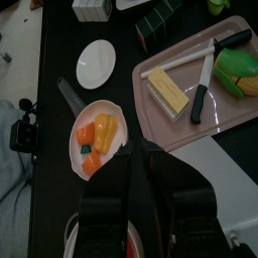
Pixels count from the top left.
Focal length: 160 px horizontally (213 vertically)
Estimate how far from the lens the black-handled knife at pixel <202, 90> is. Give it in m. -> Estimated at 0.278 metres.
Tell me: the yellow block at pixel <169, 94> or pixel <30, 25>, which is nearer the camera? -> It's the yellow block at pixel <169, 94>.
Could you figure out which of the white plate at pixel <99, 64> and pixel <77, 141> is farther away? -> It would be the white plate at pixel <99, 64>.
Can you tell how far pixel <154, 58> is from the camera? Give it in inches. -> The camera is 13.2 inches from pixel <154, 58>.
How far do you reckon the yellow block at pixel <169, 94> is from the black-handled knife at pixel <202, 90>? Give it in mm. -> Close to 59 millimetres.
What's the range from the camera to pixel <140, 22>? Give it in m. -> Pixel <140, 22> sits about 0.334 metres away.
